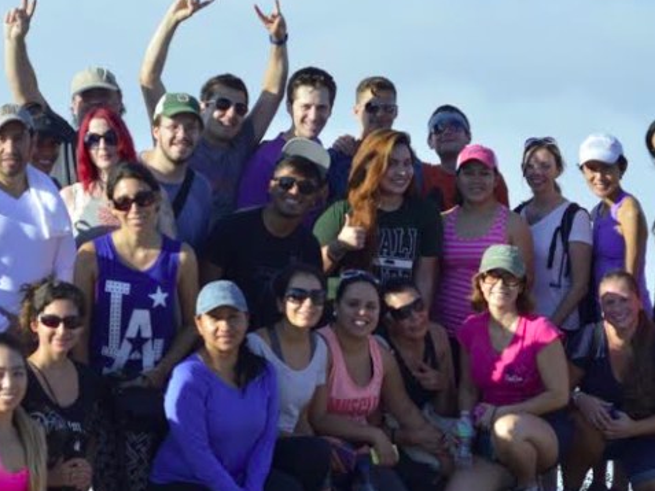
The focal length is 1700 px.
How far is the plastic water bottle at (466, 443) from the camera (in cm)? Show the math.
Opposite edges: (464, 414), (464, 466)
True span ≈ 28.5 cm
Span in the image = 466 − 414 = 52 px
Depth = focal length × true span ÷ span in the image = 1700 × 28.5 ÷ 52 = 931.7 cm
